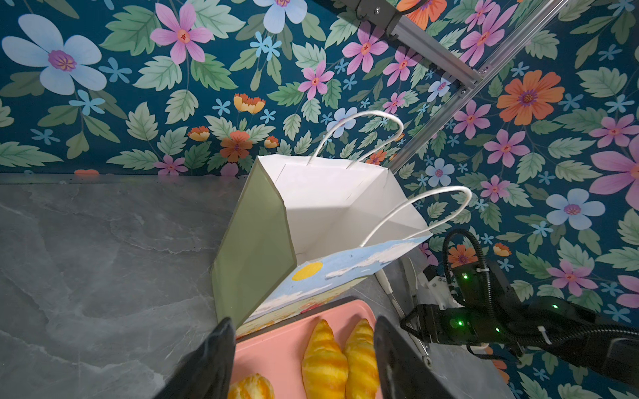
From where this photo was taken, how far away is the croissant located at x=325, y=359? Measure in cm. 35.3 centimetres
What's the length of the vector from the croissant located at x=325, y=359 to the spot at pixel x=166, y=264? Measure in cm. 29.4 centimetres
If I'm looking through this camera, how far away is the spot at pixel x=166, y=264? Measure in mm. 352 millimetres
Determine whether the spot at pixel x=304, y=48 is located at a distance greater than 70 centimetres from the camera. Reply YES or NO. NO
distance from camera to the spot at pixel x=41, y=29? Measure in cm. 23.7 centimetres
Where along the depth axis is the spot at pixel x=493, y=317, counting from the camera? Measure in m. 0.381 metres
